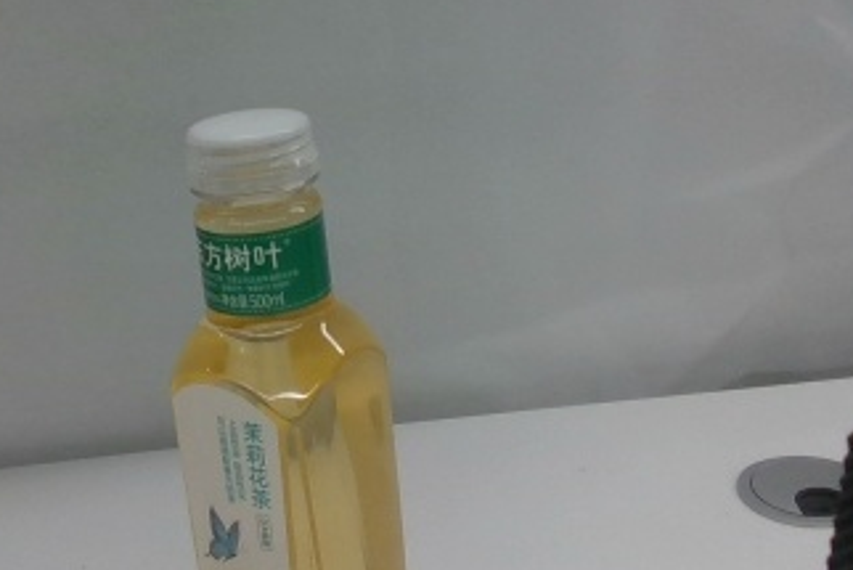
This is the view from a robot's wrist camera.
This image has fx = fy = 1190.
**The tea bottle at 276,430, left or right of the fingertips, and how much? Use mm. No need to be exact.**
Left by 12 mm

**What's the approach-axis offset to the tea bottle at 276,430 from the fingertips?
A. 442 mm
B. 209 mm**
B

